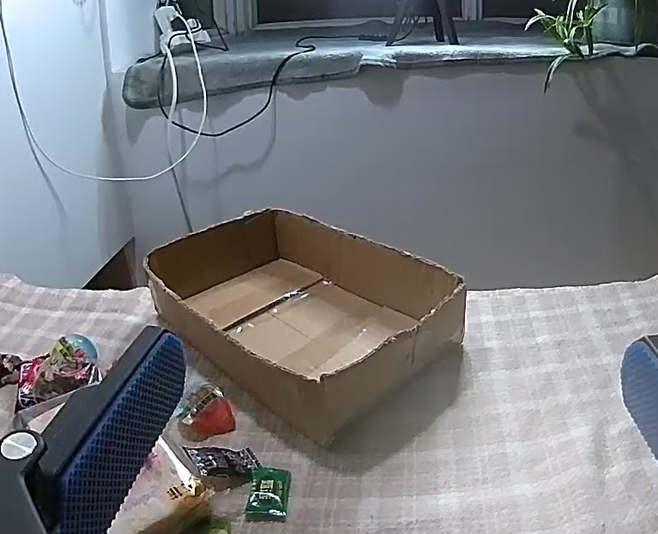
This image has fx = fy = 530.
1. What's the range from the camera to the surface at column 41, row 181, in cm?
70.5 cm
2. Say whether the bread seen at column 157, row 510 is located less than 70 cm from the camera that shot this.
yes
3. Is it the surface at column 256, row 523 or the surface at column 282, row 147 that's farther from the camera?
the surface at column 282, row 147
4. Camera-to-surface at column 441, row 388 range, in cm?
39.2 cm
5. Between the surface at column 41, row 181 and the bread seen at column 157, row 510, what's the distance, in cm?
60.4 cm
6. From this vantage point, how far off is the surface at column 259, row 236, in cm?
56.8 cm
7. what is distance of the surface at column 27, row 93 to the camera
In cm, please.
64.6 cm
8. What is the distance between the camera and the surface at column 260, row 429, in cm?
37.0 cm
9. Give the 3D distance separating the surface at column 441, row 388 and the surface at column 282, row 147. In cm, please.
57.7 cm
